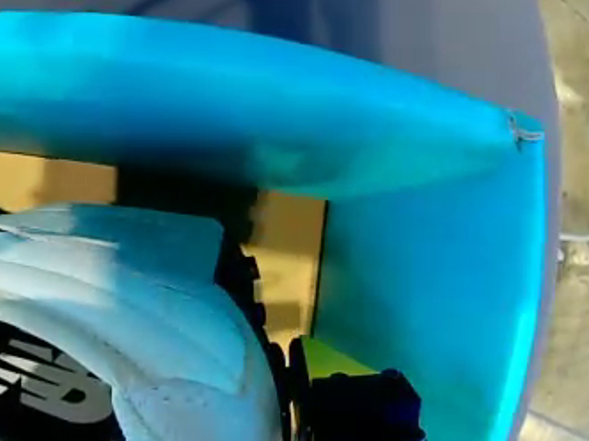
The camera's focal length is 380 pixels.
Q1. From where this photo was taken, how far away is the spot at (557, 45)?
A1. approximately 138.8 cm

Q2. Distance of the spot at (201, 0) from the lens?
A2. approximately 19.0 cm

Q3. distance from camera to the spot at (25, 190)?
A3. approximately 16.0 cm

